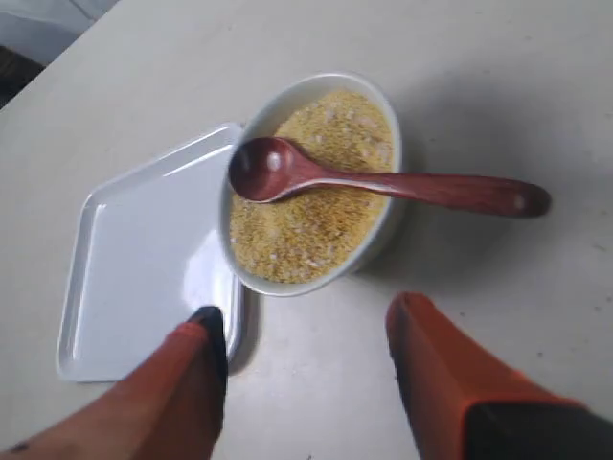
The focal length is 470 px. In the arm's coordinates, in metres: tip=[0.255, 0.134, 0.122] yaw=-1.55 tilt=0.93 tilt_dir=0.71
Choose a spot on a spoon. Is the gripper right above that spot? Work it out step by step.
Spoon: at (269, 170)
Going straight down, the gripper lands at: (493, 354)
Gap right in the image ≈ -0.095 m
Gap up in the image ≈ 0.098 m
Image right, in the arm's axes = (cos(yaw), sin(yaw)) = (cos(-1.55), sin(-1.55)) = (0.021, -1.000)
Image up, in the arm's axes = (-sin(yaw), cos(yaw)) = (1.000, 0.021)
Move = gap right · image right + gap up · image up = -0.095 · (0.021, -1.000) + 0.098 · (1.000, 0.021) = (0.096, 0.097) m
Goal = tip + move = (0.255, 0.134) + (0.096, 0.097) = (0.351, 0.231) m
Length of the move = √(0.096² + 0.097²) = 0.136 m
Lined up (within 0.02 m)? 0.136 ≥ 0.02, so no
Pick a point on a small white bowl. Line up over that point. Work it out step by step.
Small white bowl: at (305, 91)
Going straight down, the gripper lands at: (493, 354)
Gap right in the image ≈ -0.074 m
Gap up in the image ≈ 0.143 m
Image right, in the arm's axes = (cos(yaw), sin(yaw)) = (cos(-1.55), sin(-1.55)) = (0.021, -1.000)
Image up, in the arm's axes = (-sin(yaw), cos(yaw)) = (1.000, 0.021)
Move = gap right · image right + gap up · image up = -0.074 · (0.021, -1.000) + 0.143 · (1.000, 0.021) = (0.141, 0.077) m
Goal = tip + move = (0.255, 0.134) + (0.141, 0.077) = (0.396, 0.211) m
Length of the move = √(0.141² + 0.077²) = 0.161 m
Already lined up (within 0.02 m)? 0.161 ≥ 0.02, so no
